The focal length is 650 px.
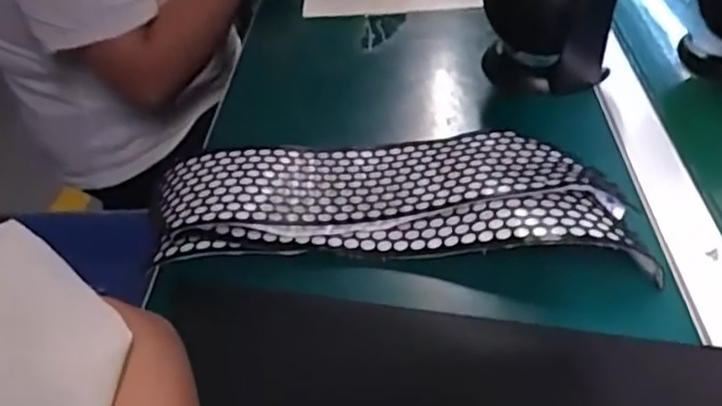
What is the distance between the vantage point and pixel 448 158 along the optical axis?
500 millimetres

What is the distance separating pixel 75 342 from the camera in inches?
11.44

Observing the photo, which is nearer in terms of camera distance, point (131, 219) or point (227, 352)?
point (227, 352)

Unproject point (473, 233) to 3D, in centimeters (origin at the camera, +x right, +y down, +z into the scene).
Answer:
(7.6, 2.1, 44.1)

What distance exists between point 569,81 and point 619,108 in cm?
6.9

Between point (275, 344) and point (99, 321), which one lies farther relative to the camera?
point (275, 344)

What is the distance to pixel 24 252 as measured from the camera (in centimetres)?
30.6

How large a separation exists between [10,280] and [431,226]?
0.856 feet

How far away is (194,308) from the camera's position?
46.9 centimetres

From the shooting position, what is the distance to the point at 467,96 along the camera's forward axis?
1.974ft

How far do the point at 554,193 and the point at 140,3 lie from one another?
48.6 centimetres

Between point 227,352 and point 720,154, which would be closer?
point 227,352

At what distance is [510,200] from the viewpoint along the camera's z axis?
17.66 inches

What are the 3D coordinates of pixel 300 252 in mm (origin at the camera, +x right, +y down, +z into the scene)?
(-42, 34, 456)

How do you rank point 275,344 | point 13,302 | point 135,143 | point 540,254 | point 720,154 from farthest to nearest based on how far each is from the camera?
point 135,143 > point 720,154 > point 275,344 > point 540,254 > point 13,302

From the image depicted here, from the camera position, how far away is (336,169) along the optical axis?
50.7 centimetres

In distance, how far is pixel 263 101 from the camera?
0.99 metres

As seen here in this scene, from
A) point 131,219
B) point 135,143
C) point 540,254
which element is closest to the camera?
point 540,254

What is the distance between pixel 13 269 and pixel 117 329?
0.183 ft

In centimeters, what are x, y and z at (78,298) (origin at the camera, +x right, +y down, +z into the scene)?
(-13.0, 4.4, 30.0)

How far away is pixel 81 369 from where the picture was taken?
0.29 m

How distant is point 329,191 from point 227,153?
0.290 ft
